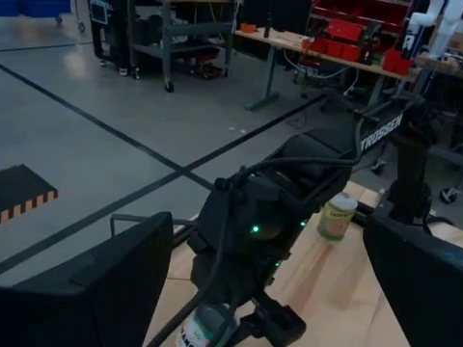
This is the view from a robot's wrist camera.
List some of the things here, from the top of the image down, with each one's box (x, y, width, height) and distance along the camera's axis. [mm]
1. metal workbench: [126, 0, 109, 93], 3628 mm
2. red storage bin: [326, 19, 38, 22], 2956 mm
3. metal workbench: [235, 28, 180, 83], 3168 mm
4. red storage bin: [302, 39, 26, 15], 3069 mm
5. red storage bin: [326, 40, 19, 19], 3015 mm
6. red storage bin: [342, 44, 19, 18], 2961 mm
7. red storage bin: [382, 48, 19, 24], 2765 mm
8. red storage bin: [394, 58, 18, 18], 2748 mm

